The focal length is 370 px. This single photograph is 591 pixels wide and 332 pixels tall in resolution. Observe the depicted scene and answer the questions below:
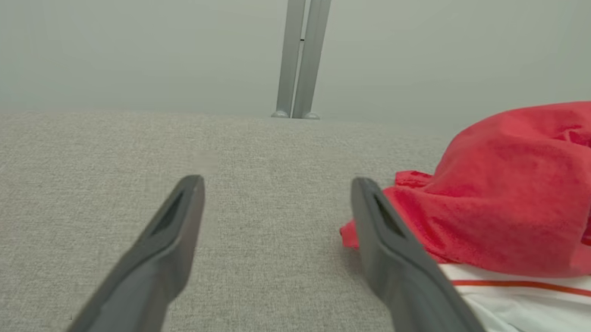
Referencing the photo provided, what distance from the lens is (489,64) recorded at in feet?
2.619

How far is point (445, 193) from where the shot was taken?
24.1cm

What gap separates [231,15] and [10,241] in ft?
1.812

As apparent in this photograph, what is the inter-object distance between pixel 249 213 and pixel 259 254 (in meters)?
0.042

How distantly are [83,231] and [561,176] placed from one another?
29.0 cm

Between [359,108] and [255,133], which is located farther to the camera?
[359,108]

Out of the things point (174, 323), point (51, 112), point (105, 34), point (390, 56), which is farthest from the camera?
point (390, 56)

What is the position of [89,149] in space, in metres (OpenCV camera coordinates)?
(-0.191, -0.016, 0.328)

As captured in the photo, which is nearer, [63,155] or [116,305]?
[116,305]

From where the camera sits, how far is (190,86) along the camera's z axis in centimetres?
72.3

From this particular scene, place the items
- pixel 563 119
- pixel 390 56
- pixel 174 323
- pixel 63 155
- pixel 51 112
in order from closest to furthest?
1. pixel 174 323
2. pixel 563 119
3. pixel 63 155
4. pixel 51 112
5. pixel 390 56

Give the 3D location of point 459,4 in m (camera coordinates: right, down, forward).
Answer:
(0.309, -0.306, 0.720)

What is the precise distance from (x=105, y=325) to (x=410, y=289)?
5.7cm

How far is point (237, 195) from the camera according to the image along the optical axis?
0.296 metres

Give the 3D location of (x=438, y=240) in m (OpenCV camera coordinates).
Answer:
(0.085, 0.044, 0.226)

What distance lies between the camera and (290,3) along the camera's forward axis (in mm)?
673

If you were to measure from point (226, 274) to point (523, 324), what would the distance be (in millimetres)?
175

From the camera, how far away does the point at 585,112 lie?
0.770 ft

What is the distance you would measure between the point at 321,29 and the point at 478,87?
0.375 metres

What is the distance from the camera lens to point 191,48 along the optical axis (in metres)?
0.685

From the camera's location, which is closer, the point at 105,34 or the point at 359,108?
the point at 105,34

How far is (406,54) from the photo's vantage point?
758 mm

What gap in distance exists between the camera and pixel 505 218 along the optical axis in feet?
0.672
